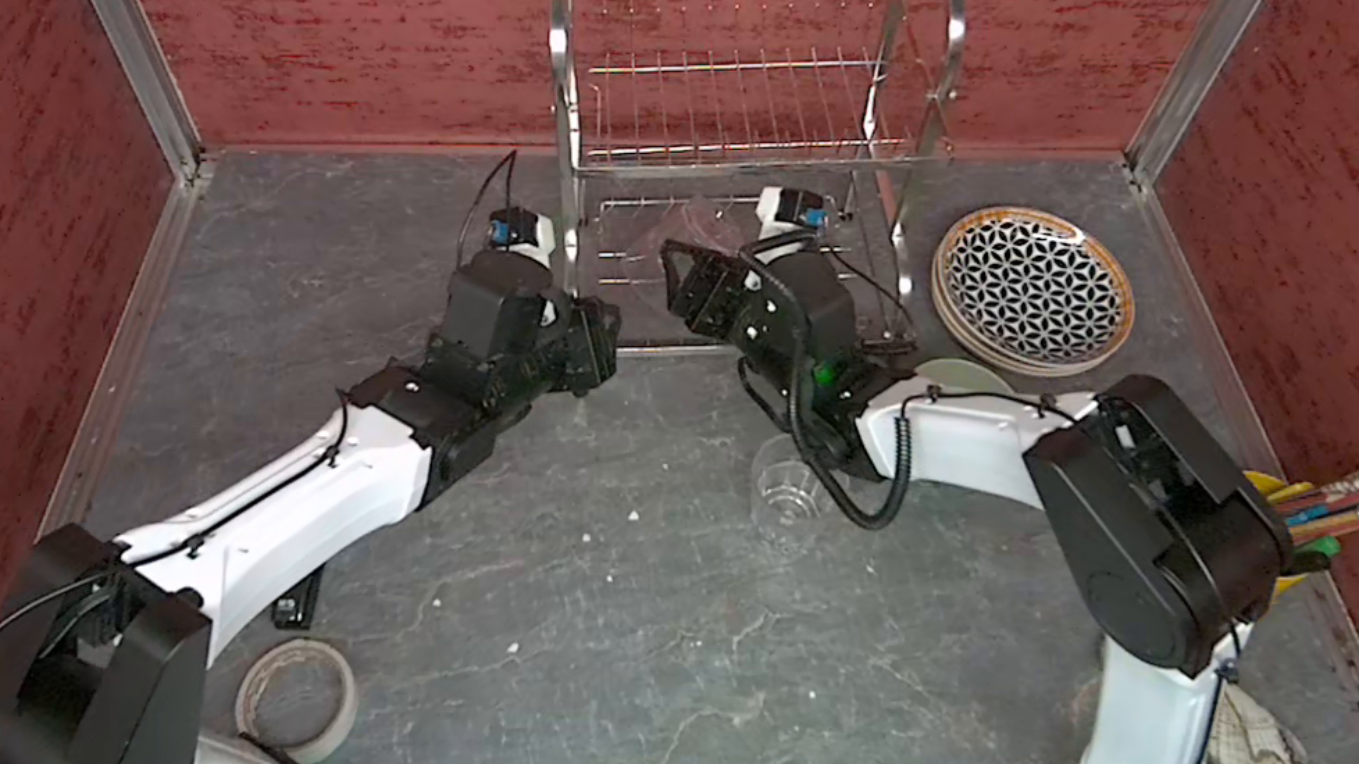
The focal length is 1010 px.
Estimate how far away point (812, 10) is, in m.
1.122
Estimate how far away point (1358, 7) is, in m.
0.926
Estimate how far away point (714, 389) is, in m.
1.026
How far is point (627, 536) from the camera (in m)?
0.929
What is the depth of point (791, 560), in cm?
92.3
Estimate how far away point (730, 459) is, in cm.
98.1
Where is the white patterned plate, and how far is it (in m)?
(1005, 279), 1.090 m
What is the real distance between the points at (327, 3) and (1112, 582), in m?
0.924
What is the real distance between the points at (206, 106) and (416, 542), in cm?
61.9
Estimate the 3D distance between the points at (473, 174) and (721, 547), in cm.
54.2
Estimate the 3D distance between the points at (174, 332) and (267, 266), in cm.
11.9
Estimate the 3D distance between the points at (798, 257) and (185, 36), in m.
0.773
